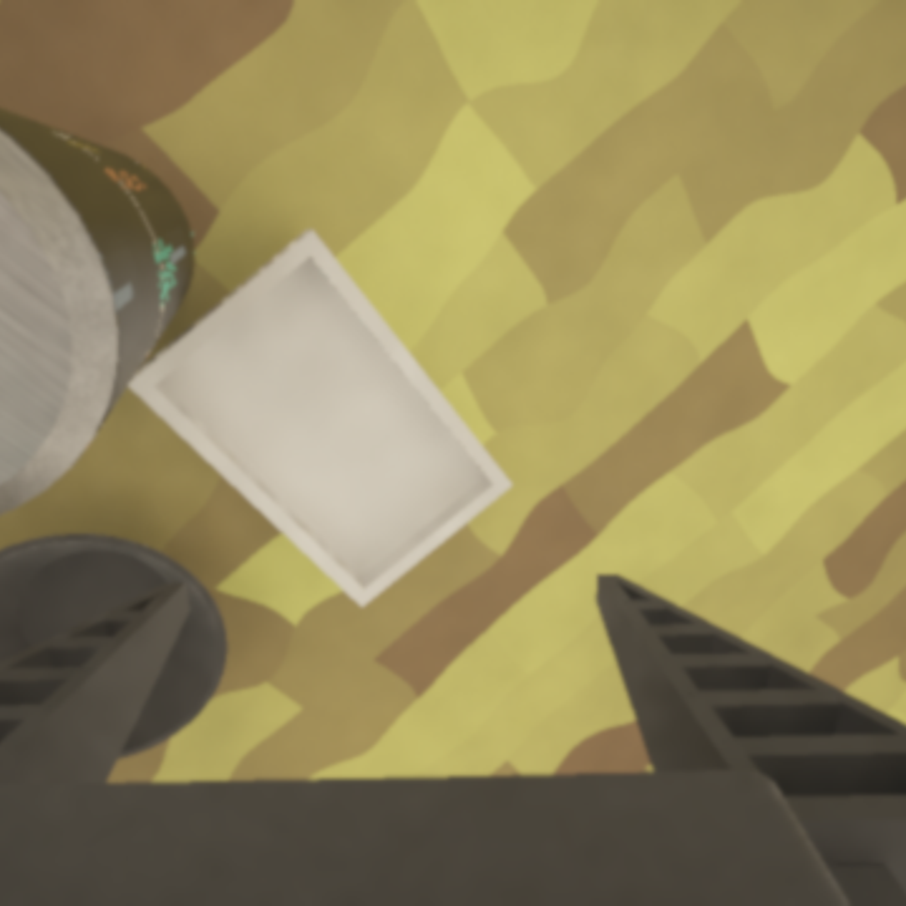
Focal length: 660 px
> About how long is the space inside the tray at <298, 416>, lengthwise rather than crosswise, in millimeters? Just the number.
100
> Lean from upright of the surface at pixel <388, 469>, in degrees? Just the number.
90
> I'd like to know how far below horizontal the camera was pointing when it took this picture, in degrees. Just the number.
63
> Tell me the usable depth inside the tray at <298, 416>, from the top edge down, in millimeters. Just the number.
8
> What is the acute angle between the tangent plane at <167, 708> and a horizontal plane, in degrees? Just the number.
58
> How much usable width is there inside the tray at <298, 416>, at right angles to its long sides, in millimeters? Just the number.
60
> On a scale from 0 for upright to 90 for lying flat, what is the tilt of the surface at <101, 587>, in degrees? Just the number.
90
